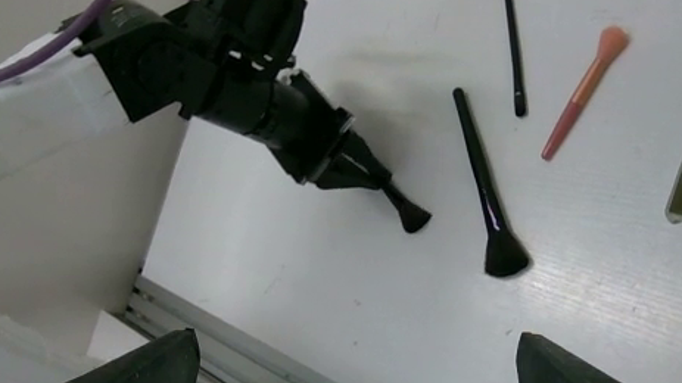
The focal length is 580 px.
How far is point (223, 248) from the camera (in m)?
0.73
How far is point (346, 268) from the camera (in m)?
0.60
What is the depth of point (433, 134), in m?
0.56
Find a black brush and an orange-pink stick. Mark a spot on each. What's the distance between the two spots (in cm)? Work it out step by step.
Black brush: pixel (505, 257), depth ≈ 48.6 cm
Orange-pink stick: pixel (614, 40), depth ≈ 46.3 cm
Difference in the image plane ≈ 19.4 cm
Depth difference = 48.6 − 46.3 = 2.3 cm
Distance = √(difference in the image plane² + depth difference²) = √(19.4² + 2.3²) = 19.5 cm
